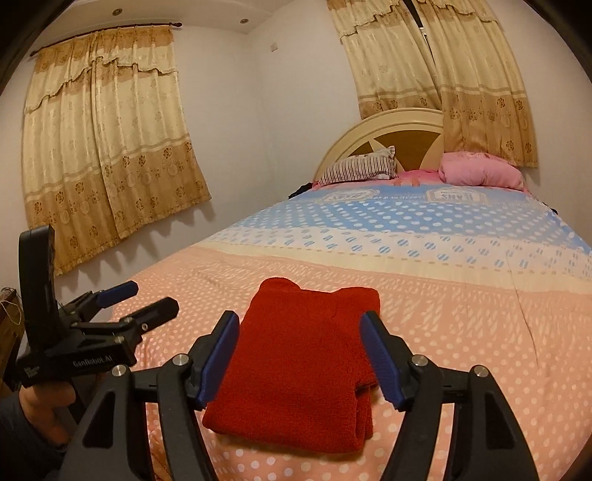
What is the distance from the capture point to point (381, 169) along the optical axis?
151.2 centimetres

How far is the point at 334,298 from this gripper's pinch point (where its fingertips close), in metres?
0.225

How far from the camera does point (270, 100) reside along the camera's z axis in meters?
2.112

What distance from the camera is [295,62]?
1.737 metres

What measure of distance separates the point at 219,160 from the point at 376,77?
5.255 feet

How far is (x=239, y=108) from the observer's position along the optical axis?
1.965m

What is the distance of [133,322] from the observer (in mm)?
126

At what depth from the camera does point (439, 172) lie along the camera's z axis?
1295mm

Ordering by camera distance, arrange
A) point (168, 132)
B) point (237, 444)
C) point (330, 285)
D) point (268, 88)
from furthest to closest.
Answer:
point (268, 88)
point (168, 132)
point (330, 285)
point (237, 444)

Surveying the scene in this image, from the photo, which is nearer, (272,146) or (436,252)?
(436,252)

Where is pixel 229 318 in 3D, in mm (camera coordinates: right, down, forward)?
(-34, 31, 108)

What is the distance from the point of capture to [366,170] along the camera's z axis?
5.233 ft

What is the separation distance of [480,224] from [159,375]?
797 mm

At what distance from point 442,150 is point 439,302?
164.3 cm

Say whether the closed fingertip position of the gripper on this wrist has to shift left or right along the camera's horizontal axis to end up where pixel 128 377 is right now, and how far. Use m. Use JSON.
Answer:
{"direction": "left", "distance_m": 0.068}

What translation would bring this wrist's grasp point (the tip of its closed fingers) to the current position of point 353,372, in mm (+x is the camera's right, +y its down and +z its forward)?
(53, 78, 69)

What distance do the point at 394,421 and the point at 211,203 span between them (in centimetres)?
206.0

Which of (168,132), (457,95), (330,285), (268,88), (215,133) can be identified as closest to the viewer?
(330,285)

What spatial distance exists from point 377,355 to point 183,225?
1.953 metres

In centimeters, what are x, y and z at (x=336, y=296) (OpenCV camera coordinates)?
(6.0, 6.3, 35.0)

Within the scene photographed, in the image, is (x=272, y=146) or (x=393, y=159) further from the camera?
(x=272, y=146)

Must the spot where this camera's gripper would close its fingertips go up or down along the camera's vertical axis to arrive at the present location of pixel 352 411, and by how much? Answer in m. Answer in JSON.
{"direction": "down", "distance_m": 0.099}

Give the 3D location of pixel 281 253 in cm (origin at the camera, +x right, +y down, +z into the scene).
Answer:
(-4.9, -0.8, 66.2)

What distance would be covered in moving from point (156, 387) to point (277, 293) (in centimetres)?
32.2

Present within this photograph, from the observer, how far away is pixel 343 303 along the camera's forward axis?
0.326m

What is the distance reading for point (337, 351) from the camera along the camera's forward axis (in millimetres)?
234

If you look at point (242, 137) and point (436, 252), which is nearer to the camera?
point (436, 252)
